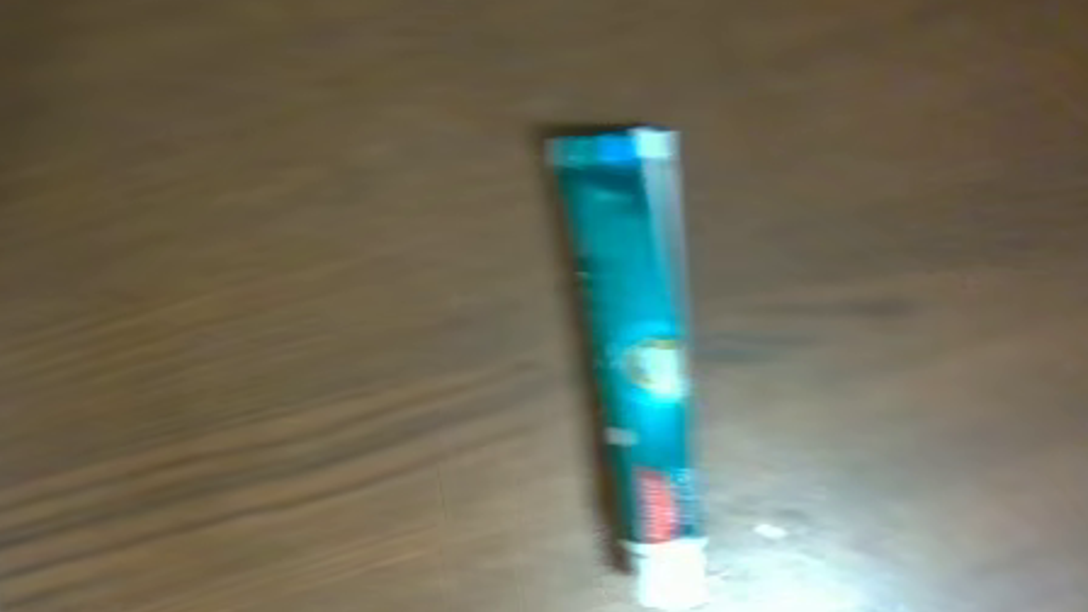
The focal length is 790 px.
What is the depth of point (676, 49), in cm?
23.9
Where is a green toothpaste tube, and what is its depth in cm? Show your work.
Location: (618, 166)
Edge pixels: (611, 132), (651, 606)
Apparent span = √((651 - 611)² + (606 - 132)²) = 476 px
Physical span ≈ 15.2 cm
Distance = focal length × physical span / apparent span = 790 × 15.2 / 476 = 25.2 cm
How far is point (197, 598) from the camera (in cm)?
24.9
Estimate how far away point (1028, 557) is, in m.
0.284
